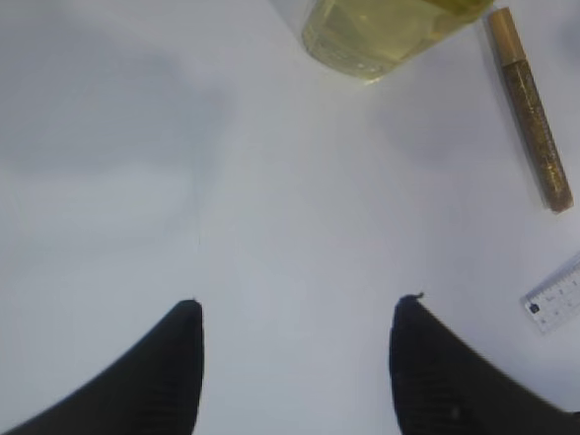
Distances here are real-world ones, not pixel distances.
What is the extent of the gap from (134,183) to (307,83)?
4.57 inches

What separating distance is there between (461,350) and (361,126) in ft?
0.701

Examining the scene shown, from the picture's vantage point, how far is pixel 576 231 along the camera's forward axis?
0.318 meters

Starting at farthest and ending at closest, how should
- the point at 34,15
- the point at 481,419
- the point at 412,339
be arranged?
1. the point at 34,15
2. the point at 412,339
3. the point at 481,419

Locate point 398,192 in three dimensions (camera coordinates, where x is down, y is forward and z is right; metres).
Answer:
(-0.015, 0.299, 0.067)

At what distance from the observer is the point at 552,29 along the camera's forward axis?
30.2 cm

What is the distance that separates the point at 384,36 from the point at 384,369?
0.202 meters

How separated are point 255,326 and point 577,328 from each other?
0.694 ft

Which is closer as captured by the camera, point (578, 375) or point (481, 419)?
point (481, 419)

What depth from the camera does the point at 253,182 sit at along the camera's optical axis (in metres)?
0.286

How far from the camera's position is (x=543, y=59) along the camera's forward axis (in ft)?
0.994

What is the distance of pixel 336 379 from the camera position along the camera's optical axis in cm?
30.5

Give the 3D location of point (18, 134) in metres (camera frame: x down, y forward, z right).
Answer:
(-0.046, 0.267, -0.149)

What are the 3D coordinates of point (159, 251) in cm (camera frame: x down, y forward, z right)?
(1.9, 28.3, -7.6)

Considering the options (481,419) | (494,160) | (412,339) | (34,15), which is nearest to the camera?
(481,419)

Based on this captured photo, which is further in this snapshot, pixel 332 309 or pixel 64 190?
pixel 332 309

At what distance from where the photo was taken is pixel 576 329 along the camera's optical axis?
32.4cm

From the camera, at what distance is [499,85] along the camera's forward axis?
30.1 cm

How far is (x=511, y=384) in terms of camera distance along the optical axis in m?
0.083

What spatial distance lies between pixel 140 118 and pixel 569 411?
33.3cm

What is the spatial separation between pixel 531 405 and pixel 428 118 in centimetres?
24.3

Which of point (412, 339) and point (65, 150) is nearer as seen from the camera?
point (412, 339)

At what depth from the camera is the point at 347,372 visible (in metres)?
0.306
